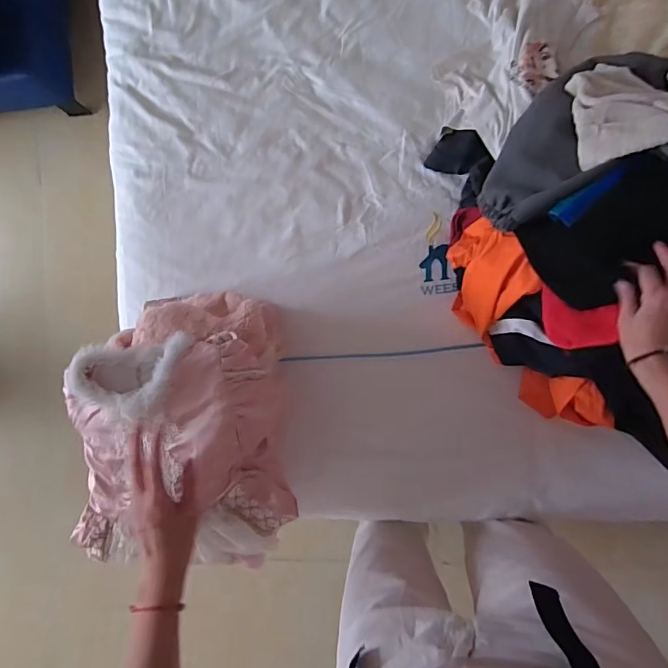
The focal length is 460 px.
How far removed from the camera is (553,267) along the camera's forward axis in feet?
2.060

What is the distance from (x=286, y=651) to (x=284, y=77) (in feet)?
5.138

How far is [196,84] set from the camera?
2.736 feet

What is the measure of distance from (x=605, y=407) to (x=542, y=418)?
10.5 centimetres

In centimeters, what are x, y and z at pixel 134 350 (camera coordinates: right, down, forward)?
(-29.6, 2.2, 67.1)

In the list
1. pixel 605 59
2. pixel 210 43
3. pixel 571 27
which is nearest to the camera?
pixel 605 59

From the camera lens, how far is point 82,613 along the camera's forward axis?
4.937 ft

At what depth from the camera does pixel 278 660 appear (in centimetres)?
145.5

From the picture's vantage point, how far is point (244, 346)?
665 millimetres

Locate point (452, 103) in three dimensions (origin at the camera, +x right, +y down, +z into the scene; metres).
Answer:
(0.206, -0.408, 0.795)

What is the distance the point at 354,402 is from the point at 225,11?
2.533 ft

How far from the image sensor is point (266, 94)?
0.841 m

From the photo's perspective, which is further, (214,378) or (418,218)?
(418,218)

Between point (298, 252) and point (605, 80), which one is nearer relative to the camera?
point (605, 80)

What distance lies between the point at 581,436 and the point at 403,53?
0.714 metres

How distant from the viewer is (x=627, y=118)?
23.52 inches

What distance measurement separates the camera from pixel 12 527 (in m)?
1.558

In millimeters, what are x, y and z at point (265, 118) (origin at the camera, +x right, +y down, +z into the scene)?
(-131, -412, 843)

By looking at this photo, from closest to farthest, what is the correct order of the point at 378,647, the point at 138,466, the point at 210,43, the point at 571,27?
1. the point at 138,466
2. the point at 378,647
3. the point at 571,27
4. the point at 210,43

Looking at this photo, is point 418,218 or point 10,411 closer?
point 418,218

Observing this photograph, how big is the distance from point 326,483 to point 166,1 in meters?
0.965

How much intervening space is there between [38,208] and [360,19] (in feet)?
4.079

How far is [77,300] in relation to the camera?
5.183ft
